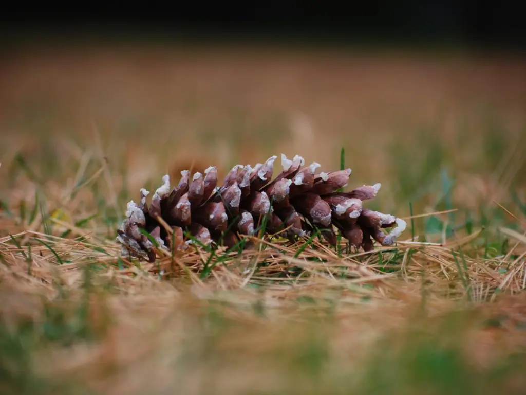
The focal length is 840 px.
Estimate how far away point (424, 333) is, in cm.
30.7
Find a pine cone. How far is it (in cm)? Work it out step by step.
Location: (251, 204)
Opposite edges: (127, 213), (400, 219)
Size in pixels = √((400 − 127)² + (219 − 213)²) = 273 px
True size ≈ 12.3 cm
Distance from the camera = focal length × true size / size in pixels = 840 × 12.3 / 273 = 37.8 cm
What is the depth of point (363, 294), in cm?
35.3
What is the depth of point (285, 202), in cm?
37.8
